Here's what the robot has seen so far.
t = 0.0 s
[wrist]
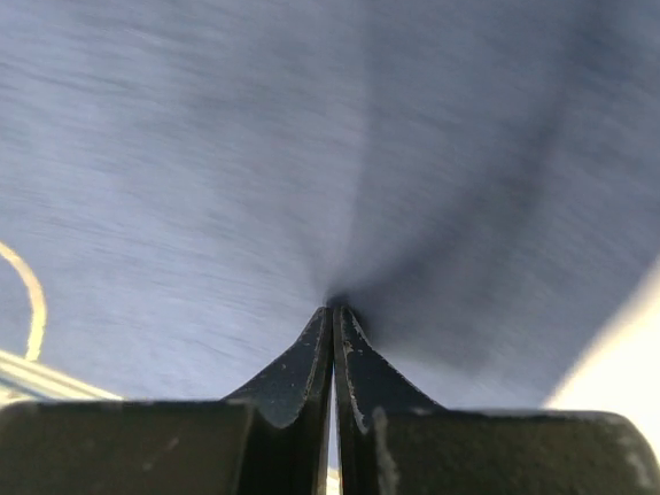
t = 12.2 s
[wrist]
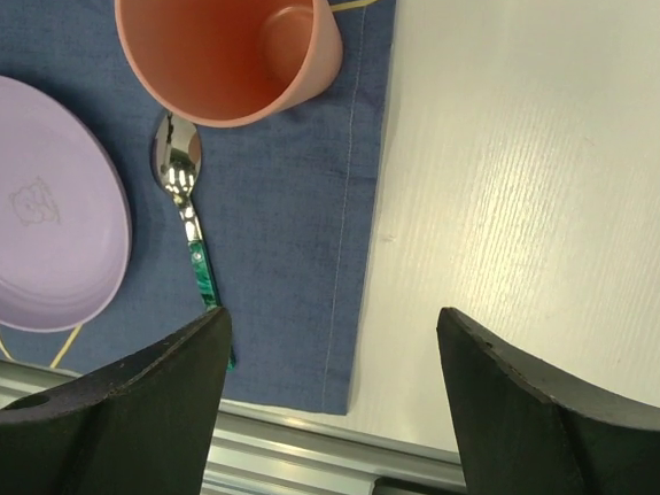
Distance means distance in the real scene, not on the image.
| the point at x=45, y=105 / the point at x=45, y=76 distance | 0.025 metres |
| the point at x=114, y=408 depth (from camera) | 0.072 metres |
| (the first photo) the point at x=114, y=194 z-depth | 0.141 metres |
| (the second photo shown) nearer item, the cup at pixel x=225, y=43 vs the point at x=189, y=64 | the point at x=189, y=64 |
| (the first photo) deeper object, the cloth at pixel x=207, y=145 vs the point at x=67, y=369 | the point at x=67, y=369 |
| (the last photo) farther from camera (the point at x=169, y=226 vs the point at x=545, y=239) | the point at x=169, y=226 |
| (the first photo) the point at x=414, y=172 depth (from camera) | 0.098 metres |
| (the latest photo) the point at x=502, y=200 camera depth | 0.303 metres |
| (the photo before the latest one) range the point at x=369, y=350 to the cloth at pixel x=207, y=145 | 0.064 metres |
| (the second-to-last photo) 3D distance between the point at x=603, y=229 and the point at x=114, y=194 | 0.134 metres |
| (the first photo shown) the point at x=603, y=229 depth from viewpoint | 0.091 metres |
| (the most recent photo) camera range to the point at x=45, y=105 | 0.326 metres |
